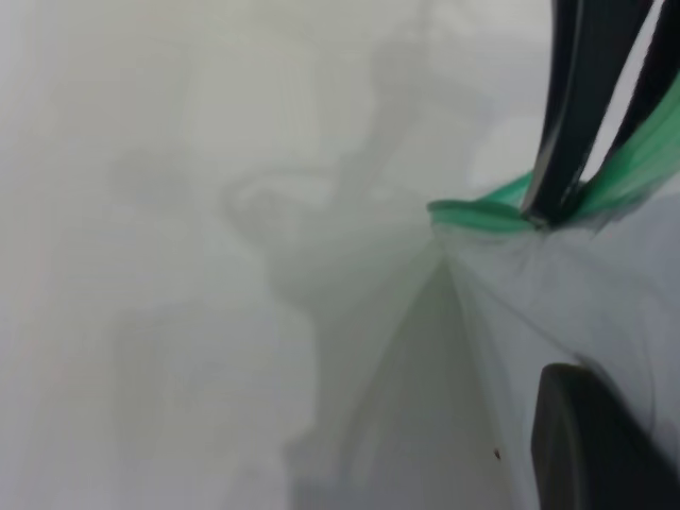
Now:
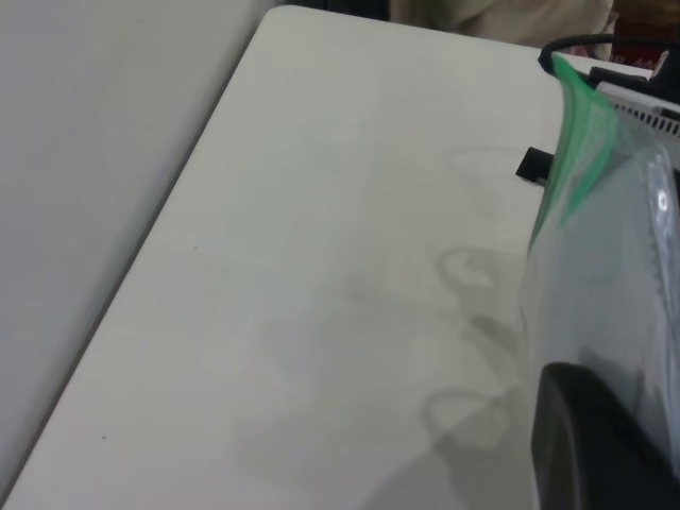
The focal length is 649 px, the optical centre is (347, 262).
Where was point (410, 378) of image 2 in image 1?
[203, 243]
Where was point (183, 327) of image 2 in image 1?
out of view
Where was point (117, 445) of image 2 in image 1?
out of view
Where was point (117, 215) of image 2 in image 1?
out of view
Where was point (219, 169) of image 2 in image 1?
out of view
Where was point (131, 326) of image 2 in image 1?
out of view
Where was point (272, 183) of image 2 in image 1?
out of view
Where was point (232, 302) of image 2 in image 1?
out of view
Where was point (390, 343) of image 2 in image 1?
[174, 200]
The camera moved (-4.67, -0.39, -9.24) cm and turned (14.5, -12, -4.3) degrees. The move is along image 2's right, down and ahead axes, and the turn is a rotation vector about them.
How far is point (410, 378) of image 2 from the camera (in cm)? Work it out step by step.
Same point in image 1: (203, 243)
Lens distortion: small
Without the rotation = (203, 243) rotated by (-14.5, 12, 4.3) degrees = (336, 403)
Parallax in x = 336 - 410 = -74 px
Pixels from centre = 336 - 347 = -11 px
Depth = (focal length · move right - pixels from centre · move ahead) / parallax = (649 · (-4.67) - (-11) · (-9.24)) / (-74) = (-3030.83 - 101.64) / (-74) = -3132.47 / (-74) = 42.3 cm
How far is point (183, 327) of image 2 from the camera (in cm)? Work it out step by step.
Same point in image 1: out of view, so can't triangulate
Depth ≈ 43.4 cm
